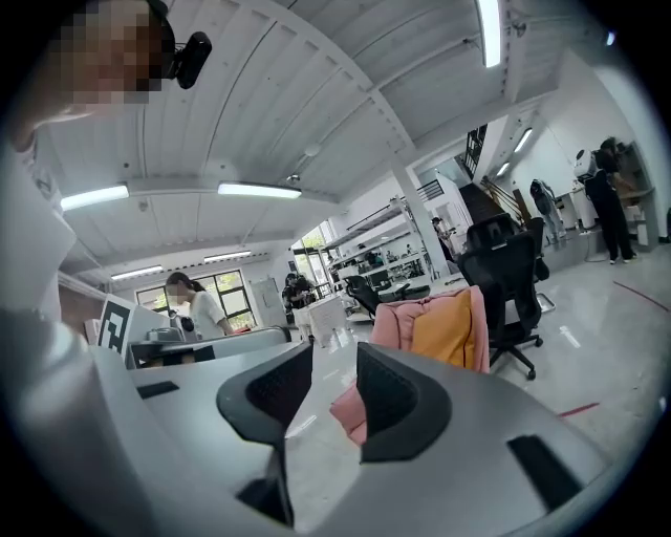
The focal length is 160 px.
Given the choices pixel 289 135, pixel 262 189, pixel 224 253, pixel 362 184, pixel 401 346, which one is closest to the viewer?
pixel 401 346

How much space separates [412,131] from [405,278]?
253.4 centimetres

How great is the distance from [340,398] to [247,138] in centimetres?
226.9

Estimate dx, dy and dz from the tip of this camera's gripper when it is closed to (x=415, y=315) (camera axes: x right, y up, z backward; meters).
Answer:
(0.451, -0.225, -0.706)

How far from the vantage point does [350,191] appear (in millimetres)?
3085

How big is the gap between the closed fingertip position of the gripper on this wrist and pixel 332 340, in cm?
302.3

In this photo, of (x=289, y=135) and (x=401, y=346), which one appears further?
(x=289, y=135)

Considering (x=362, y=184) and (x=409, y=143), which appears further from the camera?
(x=362, y=184)

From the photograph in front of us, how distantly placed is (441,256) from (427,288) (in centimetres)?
57.3

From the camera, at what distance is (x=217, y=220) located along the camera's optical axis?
245.3 cm

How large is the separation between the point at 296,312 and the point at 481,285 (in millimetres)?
2952

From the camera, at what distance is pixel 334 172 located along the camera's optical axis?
2484 mm

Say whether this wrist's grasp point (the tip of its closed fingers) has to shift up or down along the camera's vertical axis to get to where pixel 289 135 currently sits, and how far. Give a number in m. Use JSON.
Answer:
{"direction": "up", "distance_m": 1.521}

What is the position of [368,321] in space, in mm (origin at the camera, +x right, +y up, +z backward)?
(655, -1144, -3101)

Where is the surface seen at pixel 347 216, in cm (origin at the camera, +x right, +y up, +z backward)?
(38.2, 168.7, -530.9)

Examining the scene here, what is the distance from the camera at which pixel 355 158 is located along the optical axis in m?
2.280

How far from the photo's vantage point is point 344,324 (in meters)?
3.130

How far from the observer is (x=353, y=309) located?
3.557 m

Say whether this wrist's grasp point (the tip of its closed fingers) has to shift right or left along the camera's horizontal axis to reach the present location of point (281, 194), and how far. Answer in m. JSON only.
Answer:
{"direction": "left", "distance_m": 0.761}

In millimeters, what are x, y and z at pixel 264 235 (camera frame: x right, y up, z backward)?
(-1818, 763, -3780)

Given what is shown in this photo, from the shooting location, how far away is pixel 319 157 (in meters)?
2.014

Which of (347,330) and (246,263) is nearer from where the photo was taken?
(347,330)

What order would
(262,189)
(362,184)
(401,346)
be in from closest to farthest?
(401,346), (262,189), (362,184)

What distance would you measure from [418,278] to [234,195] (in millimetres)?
3268

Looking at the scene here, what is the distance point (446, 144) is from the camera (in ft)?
5.925

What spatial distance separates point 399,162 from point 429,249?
5.101 feet

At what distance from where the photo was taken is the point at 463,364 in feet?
1.286
